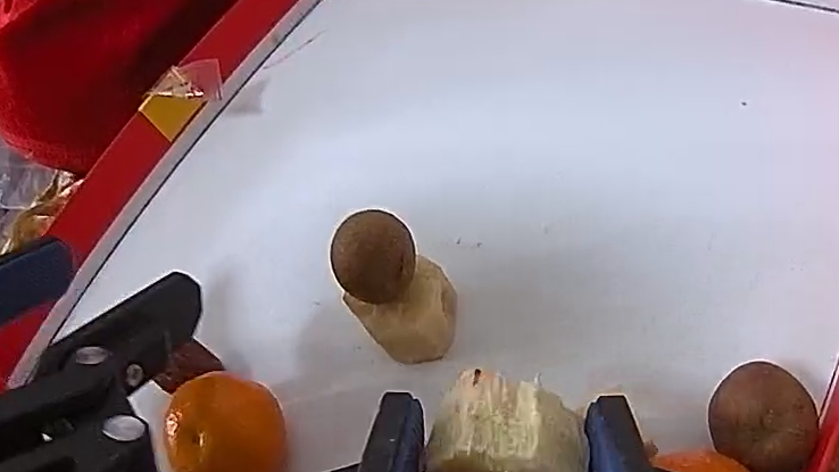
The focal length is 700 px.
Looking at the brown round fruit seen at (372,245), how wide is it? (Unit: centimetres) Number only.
2.1
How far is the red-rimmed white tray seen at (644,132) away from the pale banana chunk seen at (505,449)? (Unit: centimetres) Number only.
12.4
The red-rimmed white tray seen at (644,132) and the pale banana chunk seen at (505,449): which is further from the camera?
red-rimmed white tray
